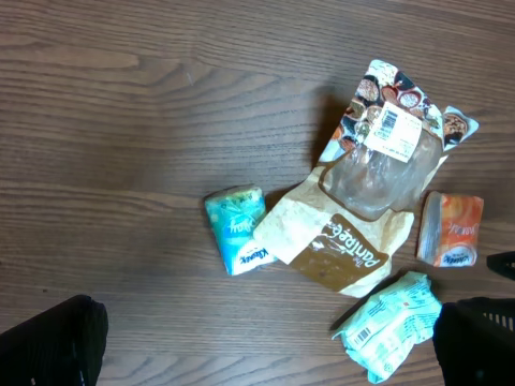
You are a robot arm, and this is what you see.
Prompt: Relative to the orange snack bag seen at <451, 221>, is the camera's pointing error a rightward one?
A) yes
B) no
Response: B

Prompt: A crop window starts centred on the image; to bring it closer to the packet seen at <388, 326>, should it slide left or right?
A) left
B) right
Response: B

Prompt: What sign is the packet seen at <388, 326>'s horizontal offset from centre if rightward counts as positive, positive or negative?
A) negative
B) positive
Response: B

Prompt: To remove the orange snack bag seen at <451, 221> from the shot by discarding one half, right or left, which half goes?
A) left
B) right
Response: B

